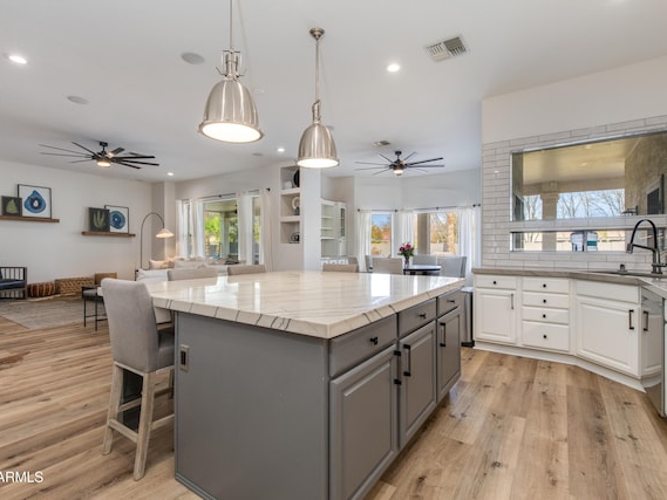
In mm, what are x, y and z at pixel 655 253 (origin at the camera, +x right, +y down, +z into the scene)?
(2710, 31, 2819)

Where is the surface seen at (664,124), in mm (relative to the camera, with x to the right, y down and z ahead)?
(2923, -1108, 2966)

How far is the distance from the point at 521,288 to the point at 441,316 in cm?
160

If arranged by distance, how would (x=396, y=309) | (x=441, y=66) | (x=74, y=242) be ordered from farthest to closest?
(x=74, y=242)
(x=441, y=66)
(x=396, y=309)

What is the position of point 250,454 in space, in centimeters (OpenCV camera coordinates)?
(-33, 81, 133)

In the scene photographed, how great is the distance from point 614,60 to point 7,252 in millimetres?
10174

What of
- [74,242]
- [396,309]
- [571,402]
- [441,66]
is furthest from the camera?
[74,242]

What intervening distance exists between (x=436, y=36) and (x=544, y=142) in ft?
5.57

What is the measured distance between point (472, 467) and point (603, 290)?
1.98m

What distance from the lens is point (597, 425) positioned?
211 cm

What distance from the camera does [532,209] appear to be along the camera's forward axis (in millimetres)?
3627

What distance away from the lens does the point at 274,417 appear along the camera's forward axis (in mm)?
1253

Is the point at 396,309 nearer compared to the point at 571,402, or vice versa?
the point at 396,309

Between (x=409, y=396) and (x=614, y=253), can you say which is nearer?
(x=409, y=396)

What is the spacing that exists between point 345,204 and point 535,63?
17.1 feet

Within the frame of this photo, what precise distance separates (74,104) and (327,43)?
324 centimetres

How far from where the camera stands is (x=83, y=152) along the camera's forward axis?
609cm

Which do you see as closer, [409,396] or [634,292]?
[409,396]

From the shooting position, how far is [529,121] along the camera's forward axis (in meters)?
3.55

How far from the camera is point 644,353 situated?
2.40 metres

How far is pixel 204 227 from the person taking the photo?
848 cm

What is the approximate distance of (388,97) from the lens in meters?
3.79

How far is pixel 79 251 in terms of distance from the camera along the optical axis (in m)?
7.88
